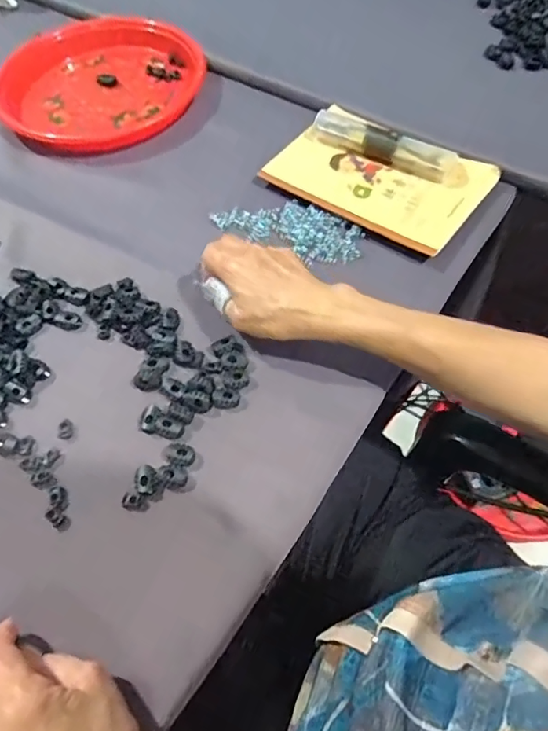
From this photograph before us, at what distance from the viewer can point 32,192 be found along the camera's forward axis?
569 mm

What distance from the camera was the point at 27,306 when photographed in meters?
0.48

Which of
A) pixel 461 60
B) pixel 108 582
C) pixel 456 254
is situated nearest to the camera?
pixel 108 582

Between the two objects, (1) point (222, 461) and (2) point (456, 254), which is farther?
(2) point (456, 254)

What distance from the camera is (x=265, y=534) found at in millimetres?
374

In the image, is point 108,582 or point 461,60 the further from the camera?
point 461,60

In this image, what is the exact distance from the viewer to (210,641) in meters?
0.34

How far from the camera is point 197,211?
56.3 cm

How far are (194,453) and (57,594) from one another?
0.434 ft

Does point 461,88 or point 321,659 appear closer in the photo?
point 321,659

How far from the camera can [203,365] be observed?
1.449 feet

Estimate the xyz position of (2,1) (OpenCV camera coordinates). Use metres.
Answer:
(-0.418, -0.559, 0.798)

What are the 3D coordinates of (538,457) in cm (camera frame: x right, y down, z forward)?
(21.9, 7.5, 42.8)

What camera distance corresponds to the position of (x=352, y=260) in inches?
19.89

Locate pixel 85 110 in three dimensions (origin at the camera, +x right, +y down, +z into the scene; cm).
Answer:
(-23.5, -31.8, 64.6)

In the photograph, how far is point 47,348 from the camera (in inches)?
18.25

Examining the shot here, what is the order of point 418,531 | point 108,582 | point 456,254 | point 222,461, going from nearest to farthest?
point 108,582
point 222,461
point 418,531
point 456,254

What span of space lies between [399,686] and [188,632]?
0.452 ft

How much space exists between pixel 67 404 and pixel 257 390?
0.16 metres

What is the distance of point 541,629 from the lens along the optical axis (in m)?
0.24

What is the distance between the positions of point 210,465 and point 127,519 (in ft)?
0.23

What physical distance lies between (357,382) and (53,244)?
0.34 meters

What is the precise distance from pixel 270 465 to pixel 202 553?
8.1cm
